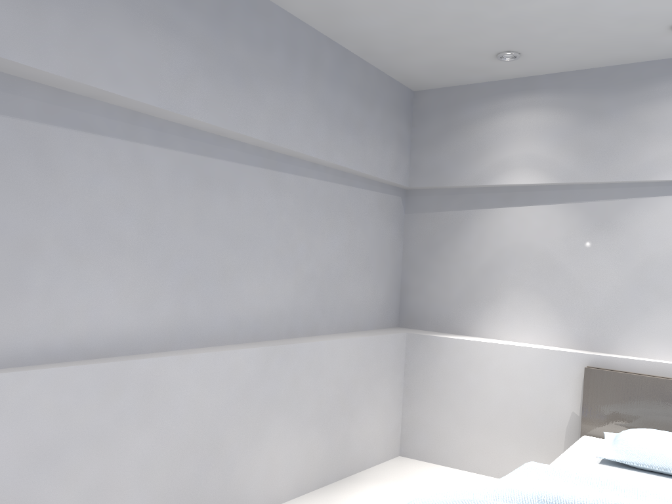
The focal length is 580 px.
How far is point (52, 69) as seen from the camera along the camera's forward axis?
6.98ft

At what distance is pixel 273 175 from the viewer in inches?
133

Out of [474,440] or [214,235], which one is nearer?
[214,235]

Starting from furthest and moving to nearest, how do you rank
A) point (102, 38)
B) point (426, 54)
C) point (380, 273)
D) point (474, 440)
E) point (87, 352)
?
point (380, 273)
point (474, 440)
point (426, 54)
point (87, 352)
point (102, 38)

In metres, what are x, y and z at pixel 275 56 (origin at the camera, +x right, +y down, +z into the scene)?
(-0.33, -1.06, 3.16)

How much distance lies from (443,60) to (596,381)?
2250mm

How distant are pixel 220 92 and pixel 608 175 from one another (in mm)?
2492

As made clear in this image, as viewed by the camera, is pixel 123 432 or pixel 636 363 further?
pixel 636 363

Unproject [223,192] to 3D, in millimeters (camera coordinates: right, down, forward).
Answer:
(-592, -312, 3059)

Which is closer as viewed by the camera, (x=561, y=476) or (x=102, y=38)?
(x=102, y=38)

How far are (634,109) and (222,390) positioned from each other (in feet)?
9.89

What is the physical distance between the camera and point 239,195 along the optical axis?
124 inches

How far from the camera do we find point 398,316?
462cm

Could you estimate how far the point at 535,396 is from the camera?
3.81 meters

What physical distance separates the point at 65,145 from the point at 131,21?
0.58 metres

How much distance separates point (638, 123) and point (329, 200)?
2.00m

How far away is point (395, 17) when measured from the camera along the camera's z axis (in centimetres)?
322

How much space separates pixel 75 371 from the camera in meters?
2.32

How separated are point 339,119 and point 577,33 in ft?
4.76

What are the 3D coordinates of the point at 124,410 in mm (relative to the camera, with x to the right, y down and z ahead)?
(-908, 680, 2496)

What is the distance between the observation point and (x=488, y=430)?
3.95 metres

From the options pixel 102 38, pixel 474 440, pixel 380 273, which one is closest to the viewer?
pixel 102 38

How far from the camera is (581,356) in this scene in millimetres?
3691
